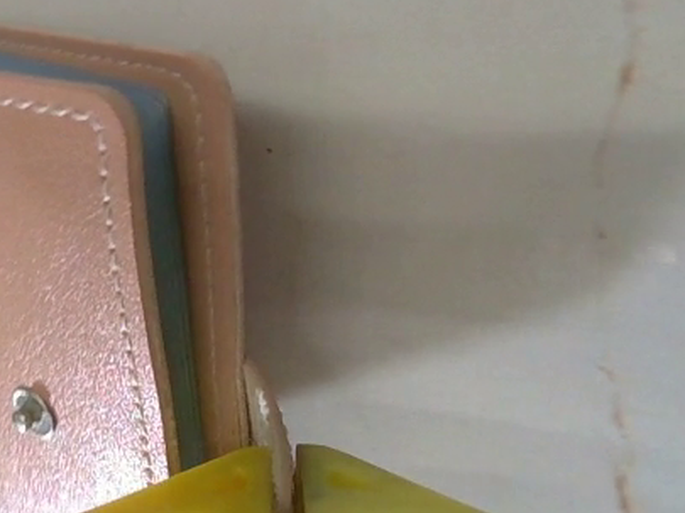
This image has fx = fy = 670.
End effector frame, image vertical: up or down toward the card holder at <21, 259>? up
